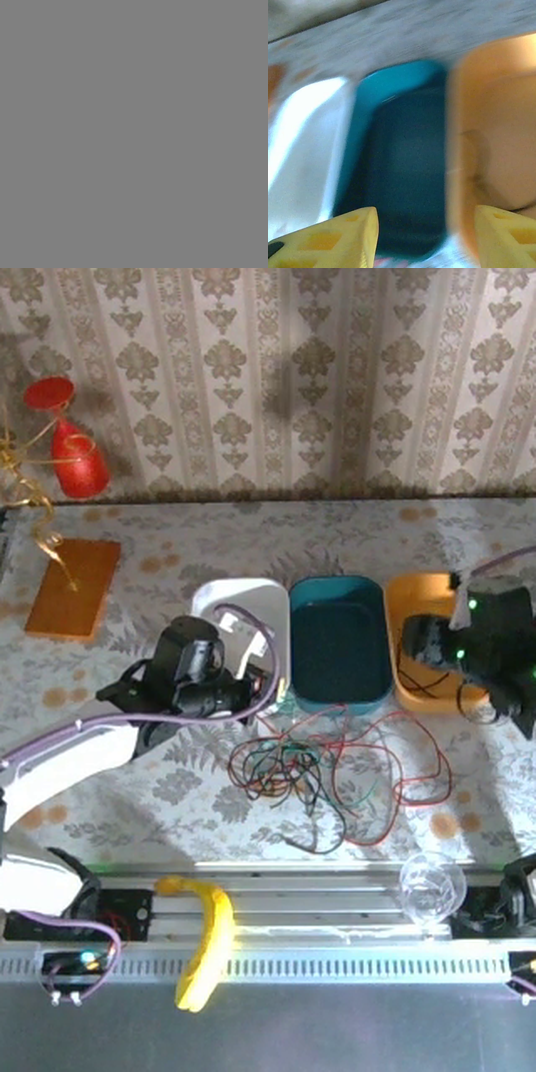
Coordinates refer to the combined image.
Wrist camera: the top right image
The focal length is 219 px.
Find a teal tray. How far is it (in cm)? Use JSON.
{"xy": [400, 161], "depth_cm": 32.5}
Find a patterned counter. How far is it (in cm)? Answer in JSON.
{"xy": [411, 34], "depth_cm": 41.2}
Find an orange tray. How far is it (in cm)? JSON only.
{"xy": [522, 128], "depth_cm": 27.0}
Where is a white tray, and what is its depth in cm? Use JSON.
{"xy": [299, 151], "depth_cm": 41.1}
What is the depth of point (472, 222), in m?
0.220
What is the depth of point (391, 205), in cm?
30.7
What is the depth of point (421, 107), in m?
0.341
